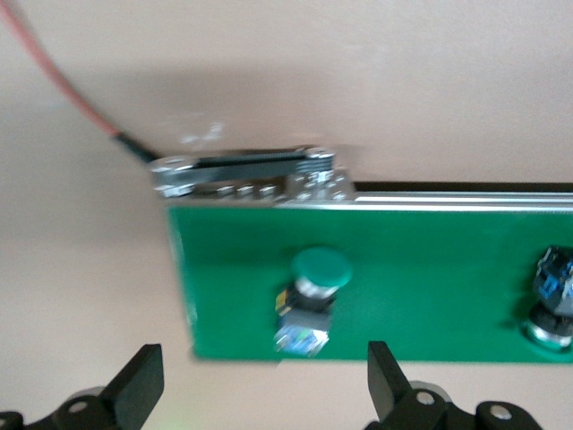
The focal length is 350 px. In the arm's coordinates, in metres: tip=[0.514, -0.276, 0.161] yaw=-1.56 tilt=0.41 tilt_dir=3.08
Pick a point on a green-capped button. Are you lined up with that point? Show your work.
Green-capped button: pixel (325, 266)
Spot straight below the gripper: (278, 242)
Gap right in the image ≈ 0.034 m
Gap up in the image ≈ -0.019 m
Image right, in the arm's axes = (cos(yaw), sin(yaw)) = (cos(-1.56), sin(-1.56)) = (0.011, -1.000)
Image up, in the arm's axes = (-sin(yaw), cos(yaw)) = (1.000, 0.011)
Move = gap right · image right + gap up · image up = 0.034 · (0.011, -1.000) + (-0.019) · (1.000, 0.011) = (-0.019, -0.034) m
Goal = tip + move = (0.514, -0.276) + (-0.019, -0.034) = (0.495, -0.310) m
Length of the move = √((-0.019)² + (-0.034)²) = 0.039 m
Lined up (within 0.02 m)? 0.039 ≥ 0.02, so no
